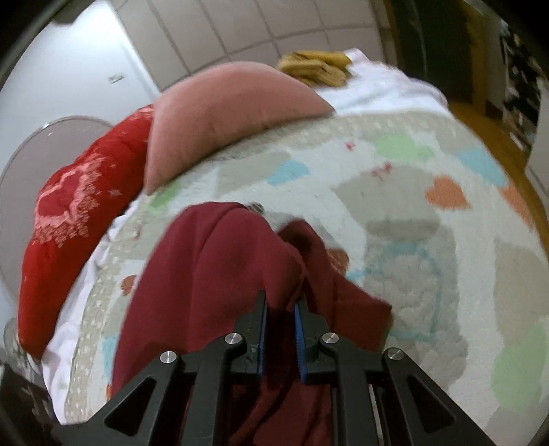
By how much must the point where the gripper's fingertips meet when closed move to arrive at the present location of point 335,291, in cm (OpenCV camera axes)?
(4.3, -0.1, 2.0)

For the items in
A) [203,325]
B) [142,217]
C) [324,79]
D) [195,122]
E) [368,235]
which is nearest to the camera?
[203,325]

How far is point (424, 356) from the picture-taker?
11.4 centimetres

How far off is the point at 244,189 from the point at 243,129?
15.5 cm

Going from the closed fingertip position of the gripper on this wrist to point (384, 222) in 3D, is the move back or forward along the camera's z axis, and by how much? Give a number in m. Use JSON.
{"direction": "forward", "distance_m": 0.060}

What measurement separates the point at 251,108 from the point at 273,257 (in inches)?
13.70

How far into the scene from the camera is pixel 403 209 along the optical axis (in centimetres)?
18.9

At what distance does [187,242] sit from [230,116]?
11.87 inches

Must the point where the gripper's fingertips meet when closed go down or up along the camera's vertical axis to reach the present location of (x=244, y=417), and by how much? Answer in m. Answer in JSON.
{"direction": "down", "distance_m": 0.058}

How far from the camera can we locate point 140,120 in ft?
1.575

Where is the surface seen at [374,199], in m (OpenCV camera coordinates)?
(0.107, -0.047, 0.208)

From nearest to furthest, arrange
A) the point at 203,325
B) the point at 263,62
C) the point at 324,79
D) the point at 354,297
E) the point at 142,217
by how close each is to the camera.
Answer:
the point at 203,325 < the point at 354,297 < the point at 142,217 < the point at 324,79 < the point at 263,62

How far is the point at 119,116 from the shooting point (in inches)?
46.36

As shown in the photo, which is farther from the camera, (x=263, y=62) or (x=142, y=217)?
(x=263, y=62)

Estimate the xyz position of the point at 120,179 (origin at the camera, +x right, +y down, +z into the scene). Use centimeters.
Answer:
(-40.4, -16.8, 42.7)

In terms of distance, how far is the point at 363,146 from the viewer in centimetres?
27.1

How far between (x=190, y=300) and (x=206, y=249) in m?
0.036

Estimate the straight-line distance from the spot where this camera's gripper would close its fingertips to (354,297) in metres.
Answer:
0.060

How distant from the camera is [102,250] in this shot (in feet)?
1.244

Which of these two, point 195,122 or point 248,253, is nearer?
point 248,253

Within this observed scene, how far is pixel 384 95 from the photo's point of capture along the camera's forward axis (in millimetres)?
366

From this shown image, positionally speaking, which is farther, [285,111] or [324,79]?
[324,79]

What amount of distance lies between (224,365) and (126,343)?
0.131m

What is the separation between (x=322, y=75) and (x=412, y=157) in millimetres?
461

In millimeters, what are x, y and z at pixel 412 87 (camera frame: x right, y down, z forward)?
(361, -409, 351)

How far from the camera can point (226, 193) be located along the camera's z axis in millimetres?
310

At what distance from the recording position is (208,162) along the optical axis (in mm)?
368
